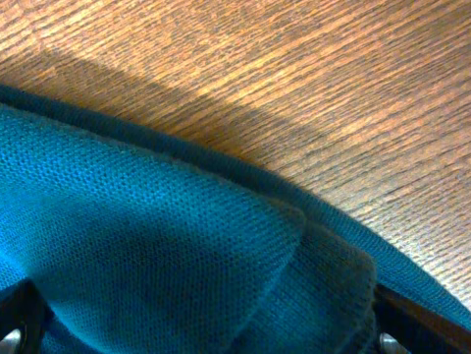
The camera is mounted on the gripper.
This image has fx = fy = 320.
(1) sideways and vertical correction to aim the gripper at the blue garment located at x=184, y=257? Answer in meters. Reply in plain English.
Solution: Shift 0.005 m left and 0.022 m up.
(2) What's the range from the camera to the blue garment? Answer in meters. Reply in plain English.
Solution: Around 0.076 m.
